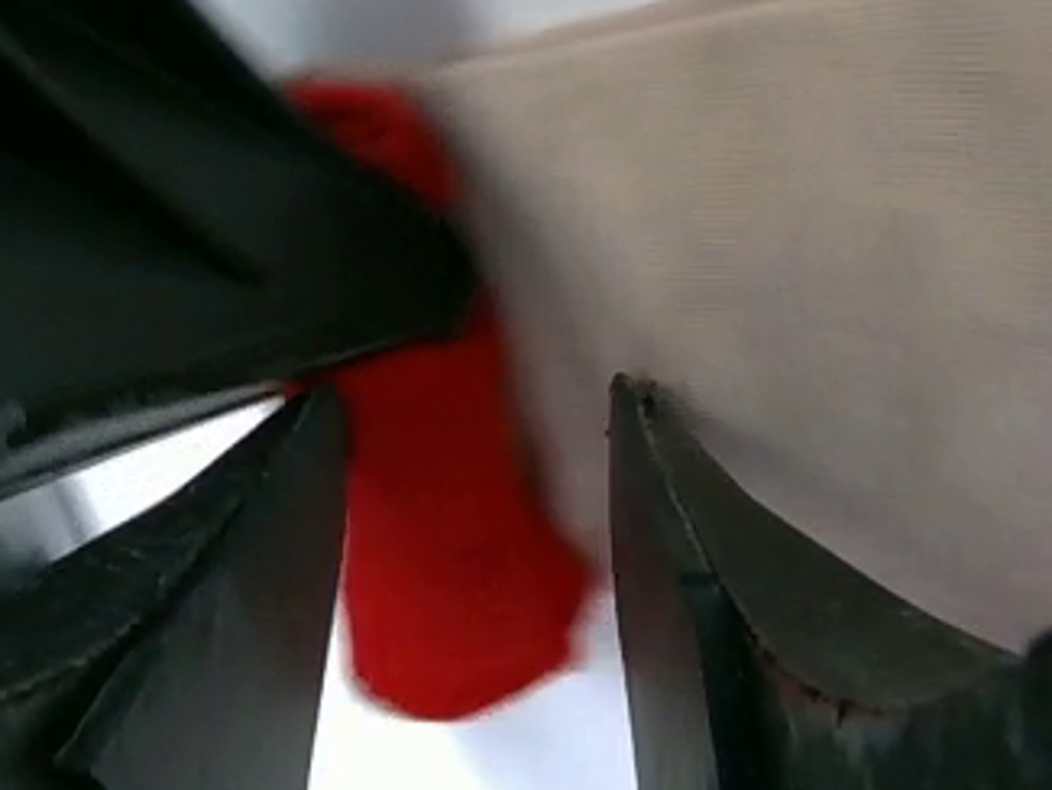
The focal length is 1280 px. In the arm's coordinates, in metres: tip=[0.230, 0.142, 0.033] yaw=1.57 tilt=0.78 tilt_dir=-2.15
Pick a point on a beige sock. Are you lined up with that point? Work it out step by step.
Beige sock: pixel (1011, 231)
Going straight down, the gripper lands at: (601, 327)
Error right in the image ~ 0.048 m
Error up in the image ~ 0.029 m
Image right, in the arm's axes = (cos(yaw), sin(yaw)) = (cos(1.57), sin(1.57)) = (0.001, 1.000)
Image up, in the arm's axes = (-sin(yaw), cos(yaw)) = (-1.000, 0.001)
Move = error right * image right + error up * image up = 0.048 * (0.001, 1.000) + 0.029 * (-1.000, 0.001) = (-0.029, 0.048) m
New position = tip + move = (0.230, 0.142) + (-0.029, 0.048) = (0.201, 0.190) m
Distance to move = sqrt((-0.029)**2 + 0.048**2) = 0.056 m
Lined up (within 0.02 m)? 0.056 >= 0.02, so no
